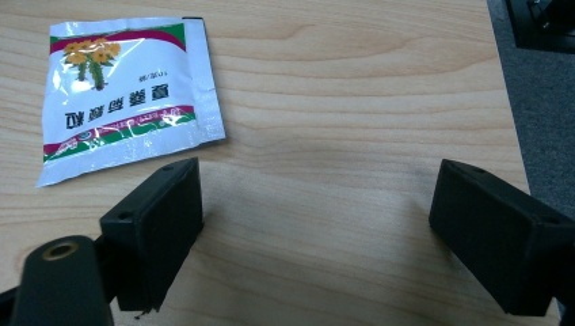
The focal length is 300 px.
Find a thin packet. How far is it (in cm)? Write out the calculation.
Pixel: (130, 112)
Edges: (44, 106), (211, 73)
Apparent size = sqrt((211 - 44)**2 + (106 - 73)**2) = 170 px
True size ~ 7.1 cm
Depth = focal length * true size / apparent size = 300 * 7.1 / 170 = 12.5 cm
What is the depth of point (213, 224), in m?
0.102
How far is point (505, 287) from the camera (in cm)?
6.6
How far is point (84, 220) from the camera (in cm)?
10.3
